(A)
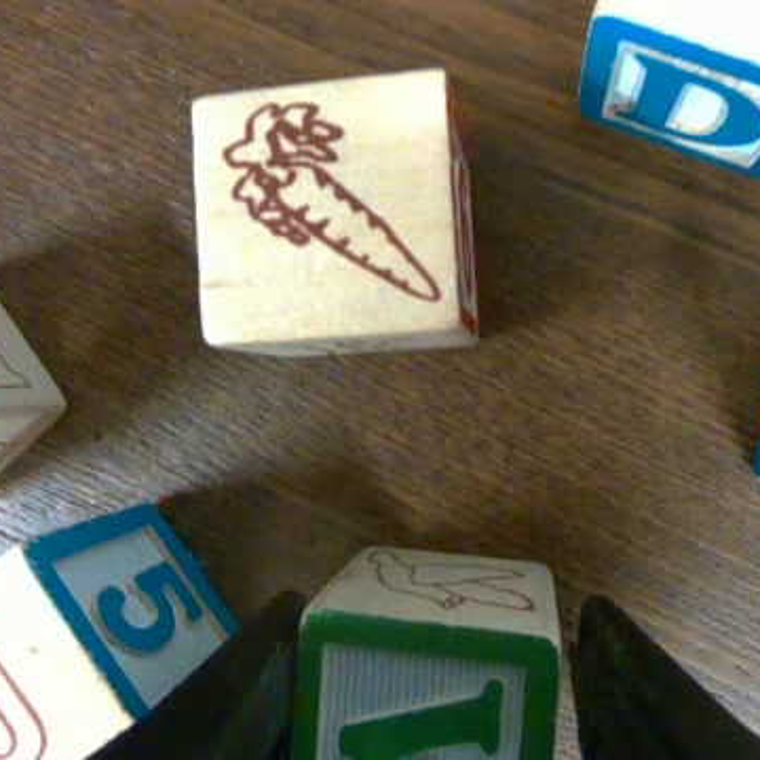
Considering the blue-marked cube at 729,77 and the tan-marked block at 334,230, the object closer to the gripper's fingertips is the tan-marked block.
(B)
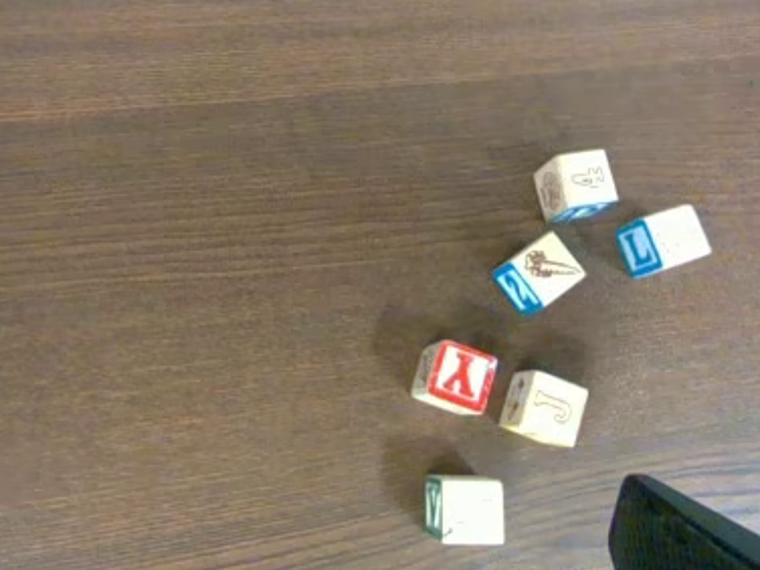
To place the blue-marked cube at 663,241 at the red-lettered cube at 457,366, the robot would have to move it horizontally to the left in the image.
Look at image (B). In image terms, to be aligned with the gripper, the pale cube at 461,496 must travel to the left.
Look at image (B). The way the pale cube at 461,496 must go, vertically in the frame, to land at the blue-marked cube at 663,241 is up.
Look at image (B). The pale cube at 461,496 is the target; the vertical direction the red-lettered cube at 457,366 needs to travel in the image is down.
